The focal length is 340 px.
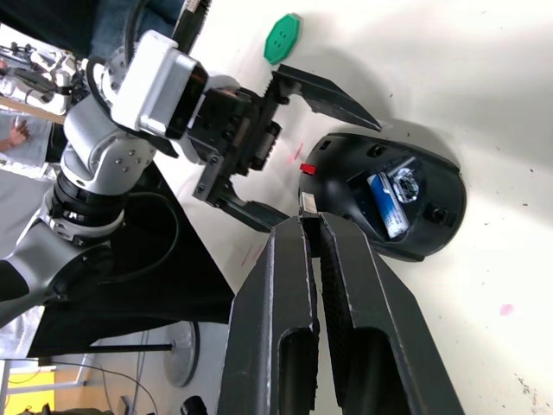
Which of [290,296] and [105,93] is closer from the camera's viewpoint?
[290,296]

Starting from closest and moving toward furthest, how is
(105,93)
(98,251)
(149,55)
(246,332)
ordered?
(246,332) < (149,55) < (105,93) < (98,251)

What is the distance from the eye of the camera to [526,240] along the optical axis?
14.8 cm

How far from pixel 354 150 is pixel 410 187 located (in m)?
0.042

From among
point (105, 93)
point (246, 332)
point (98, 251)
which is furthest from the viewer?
point (98, 251)

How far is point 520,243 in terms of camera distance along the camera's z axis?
0.491 feet

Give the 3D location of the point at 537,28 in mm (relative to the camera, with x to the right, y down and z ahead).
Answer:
(127, -85, 165)

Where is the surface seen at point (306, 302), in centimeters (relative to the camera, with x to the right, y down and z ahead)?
(0.6, 1.9, 6.4)

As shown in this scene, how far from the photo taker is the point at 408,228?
0.559 ft

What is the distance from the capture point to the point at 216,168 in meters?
0.200

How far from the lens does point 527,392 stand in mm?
136

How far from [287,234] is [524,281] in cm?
12.4

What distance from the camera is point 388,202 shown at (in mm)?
181

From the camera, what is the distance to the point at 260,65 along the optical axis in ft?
1.195

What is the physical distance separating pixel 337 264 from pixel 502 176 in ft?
0.437

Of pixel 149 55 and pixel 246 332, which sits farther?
pixel 149 55

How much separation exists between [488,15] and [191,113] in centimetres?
17.4

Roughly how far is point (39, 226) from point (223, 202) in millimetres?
213

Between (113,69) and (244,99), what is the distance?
0.105 meters

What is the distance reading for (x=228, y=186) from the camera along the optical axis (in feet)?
0.716

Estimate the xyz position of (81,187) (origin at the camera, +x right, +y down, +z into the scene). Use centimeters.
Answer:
(-16.4, -1.3, 28.3)

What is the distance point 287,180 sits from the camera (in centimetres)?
28.0

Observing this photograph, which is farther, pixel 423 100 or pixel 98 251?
pixel 98 251
